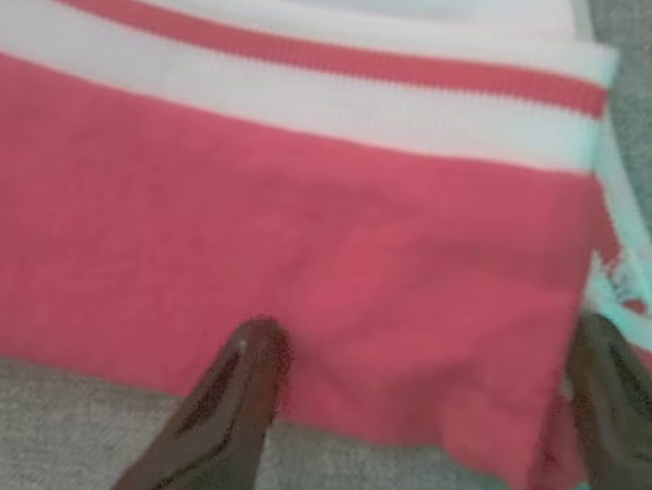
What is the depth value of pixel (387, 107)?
Maybe 10.4 centimeters.

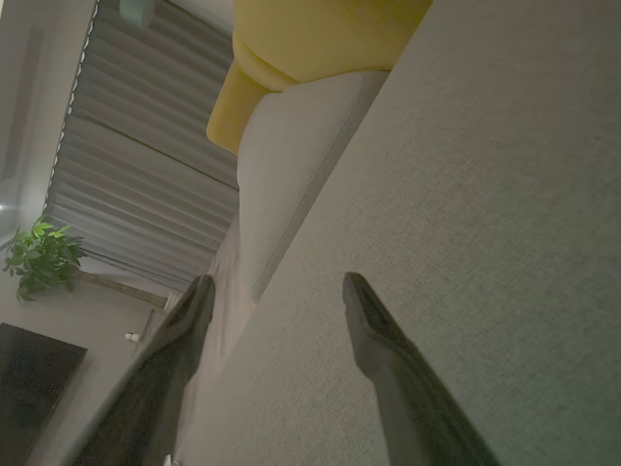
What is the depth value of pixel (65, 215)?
Maybe 356.8 centimeters.

